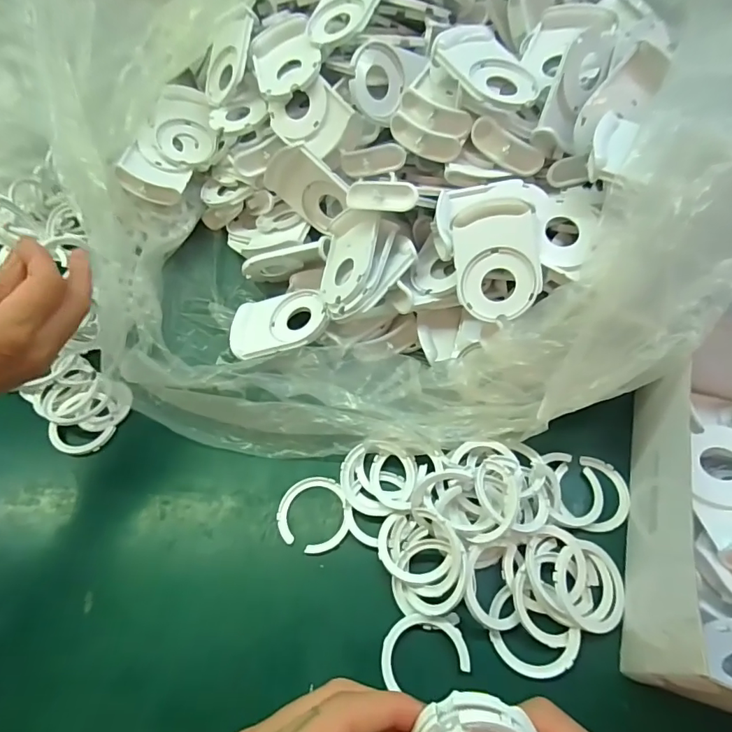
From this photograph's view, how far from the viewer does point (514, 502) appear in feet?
0.926

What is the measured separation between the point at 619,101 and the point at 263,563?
402 mm

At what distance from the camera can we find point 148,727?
27.7 centimetres

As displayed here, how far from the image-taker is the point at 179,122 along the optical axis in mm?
463

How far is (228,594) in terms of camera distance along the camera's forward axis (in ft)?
1.022

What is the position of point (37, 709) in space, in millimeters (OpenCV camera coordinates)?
(-193, 202, 286)

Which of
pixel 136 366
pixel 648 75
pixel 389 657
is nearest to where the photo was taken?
pixel 389 657

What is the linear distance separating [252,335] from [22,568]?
223 millimetres

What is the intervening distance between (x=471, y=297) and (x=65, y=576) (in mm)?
336

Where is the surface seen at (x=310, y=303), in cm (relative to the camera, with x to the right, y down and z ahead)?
(-4.6, -5.2, 39.5)

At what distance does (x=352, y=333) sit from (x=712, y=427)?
0.261m

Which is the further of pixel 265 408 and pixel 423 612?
pixel 265 408

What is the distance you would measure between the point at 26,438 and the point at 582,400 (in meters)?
0.404

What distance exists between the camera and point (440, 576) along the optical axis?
291 mm

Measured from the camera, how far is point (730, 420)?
0.324m

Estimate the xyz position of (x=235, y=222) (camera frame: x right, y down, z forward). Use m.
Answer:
(-0.133, -0.147, 0.490)

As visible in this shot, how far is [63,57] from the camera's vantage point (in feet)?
1.314

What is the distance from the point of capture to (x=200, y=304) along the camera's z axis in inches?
17.39

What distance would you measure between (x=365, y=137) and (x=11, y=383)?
0.314 metres

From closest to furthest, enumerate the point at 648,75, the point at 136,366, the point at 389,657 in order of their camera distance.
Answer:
the point at 389,657, the point at 648,75, the point at 136,366

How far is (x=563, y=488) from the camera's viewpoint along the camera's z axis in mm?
334

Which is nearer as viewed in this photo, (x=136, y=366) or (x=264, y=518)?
(x=264, y=518)

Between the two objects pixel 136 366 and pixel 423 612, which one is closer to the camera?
pixel 423 612
